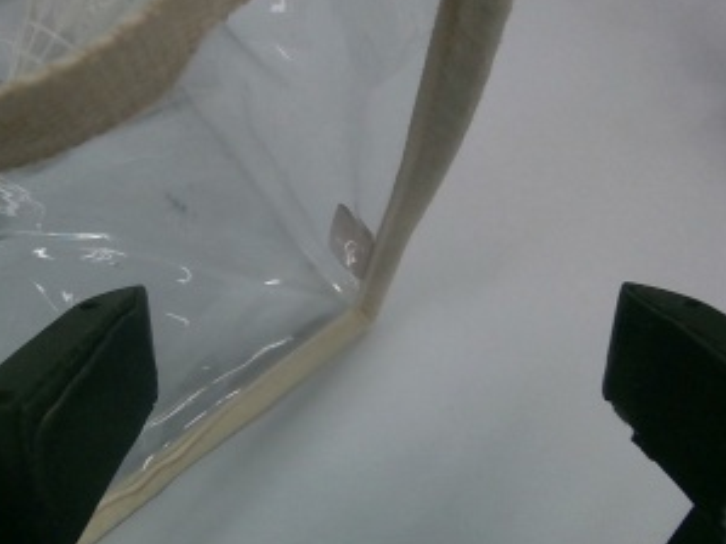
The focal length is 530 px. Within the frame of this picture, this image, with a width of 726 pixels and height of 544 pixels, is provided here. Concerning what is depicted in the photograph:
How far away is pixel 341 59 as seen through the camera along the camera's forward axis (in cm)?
28.5

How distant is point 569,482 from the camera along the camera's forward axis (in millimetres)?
229

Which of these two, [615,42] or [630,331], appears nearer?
[630,331]

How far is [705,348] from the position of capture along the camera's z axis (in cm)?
7.5

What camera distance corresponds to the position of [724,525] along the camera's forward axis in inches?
2.91

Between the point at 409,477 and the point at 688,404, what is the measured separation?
0.145 m

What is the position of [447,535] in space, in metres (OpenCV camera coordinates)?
(0.032, 0.101, 0.202)

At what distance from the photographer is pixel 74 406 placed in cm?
6.2

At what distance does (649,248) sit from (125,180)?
275mm

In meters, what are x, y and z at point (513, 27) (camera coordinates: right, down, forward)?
(0.096, -0.157, 0.345)

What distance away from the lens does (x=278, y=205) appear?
0.234m

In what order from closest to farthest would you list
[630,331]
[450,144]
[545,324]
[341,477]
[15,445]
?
[15,445] < [630,331] < [450,144] < [341,477] < [545,324]

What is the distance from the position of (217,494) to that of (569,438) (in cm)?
15.3

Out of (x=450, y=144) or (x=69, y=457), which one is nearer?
(x=69, y=457)

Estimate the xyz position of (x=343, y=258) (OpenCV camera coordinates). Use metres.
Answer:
(-0.009, -0.006, 0.235)

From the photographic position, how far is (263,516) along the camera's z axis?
0.182 m

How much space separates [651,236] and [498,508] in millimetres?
185

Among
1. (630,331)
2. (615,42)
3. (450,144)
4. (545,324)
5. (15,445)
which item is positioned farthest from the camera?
(615,42)

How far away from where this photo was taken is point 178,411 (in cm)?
18.6

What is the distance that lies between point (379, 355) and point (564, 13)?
0.954 ft

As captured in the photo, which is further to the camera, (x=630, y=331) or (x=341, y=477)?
(x=341, y=477)

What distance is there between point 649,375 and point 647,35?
393 mm

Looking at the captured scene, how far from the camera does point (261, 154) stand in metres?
0.243
